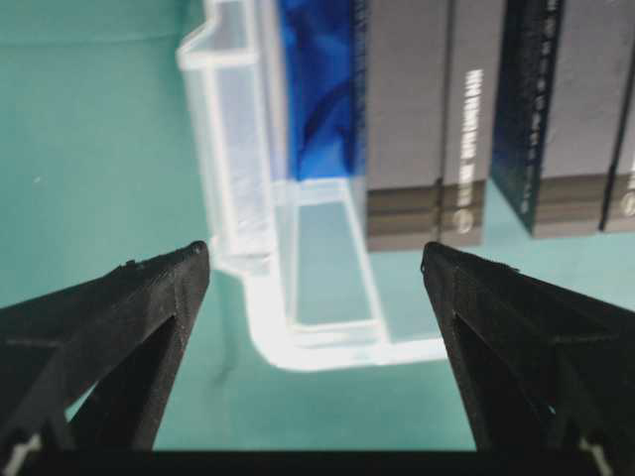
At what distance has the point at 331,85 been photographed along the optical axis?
0.347 meters

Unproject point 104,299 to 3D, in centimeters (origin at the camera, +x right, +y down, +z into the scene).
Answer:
(-3.7, 1.2, 11.5)

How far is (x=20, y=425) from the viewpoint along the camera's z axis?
8.8 centimetres

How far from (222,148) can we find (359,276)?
11.1cm

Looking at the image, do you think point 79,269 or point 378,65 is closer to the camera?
point 378,65

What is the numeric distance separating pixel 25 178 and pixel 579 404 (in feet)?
1.204

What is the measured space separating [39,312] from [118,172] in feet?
0.954

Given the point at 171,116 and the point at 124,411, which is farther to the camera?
the point at 171,116

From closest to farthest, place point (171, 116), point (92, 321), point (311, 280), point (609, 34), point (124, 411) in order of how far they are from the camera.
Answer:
point (92, 321), point (124, 411), point (609, 34), point (311, 280), point (171, 116)

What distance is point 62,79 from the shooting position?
356mm

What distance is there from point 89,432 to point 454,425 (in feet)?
1.413

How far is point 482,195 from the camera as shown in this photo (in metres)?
0.279

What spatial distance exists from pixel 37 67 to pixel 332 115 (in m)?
0.168

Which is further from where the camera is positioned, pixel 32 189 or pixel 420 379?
pixel 420 379

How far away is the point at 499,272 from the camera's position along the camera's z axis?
0.433 feet

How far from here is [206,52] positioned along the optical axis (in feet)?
0.650

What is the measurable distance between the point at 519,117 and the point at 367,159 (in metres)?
0.082

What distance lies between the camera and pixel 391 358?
0.261m

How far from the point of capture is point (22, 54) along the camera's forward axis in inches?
13.73

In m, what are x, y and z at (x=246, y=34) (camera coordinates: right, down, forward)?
(-0.019, -0.062, 0.196)

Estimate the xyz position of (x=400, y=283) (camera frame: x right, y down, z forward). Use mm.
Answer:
(43, 23, 294)

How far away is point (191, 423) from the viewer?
1.608 feet

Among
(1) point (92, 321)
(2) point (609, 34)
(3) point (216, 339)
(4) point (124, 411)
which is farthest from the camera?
(3) point (216, 339)
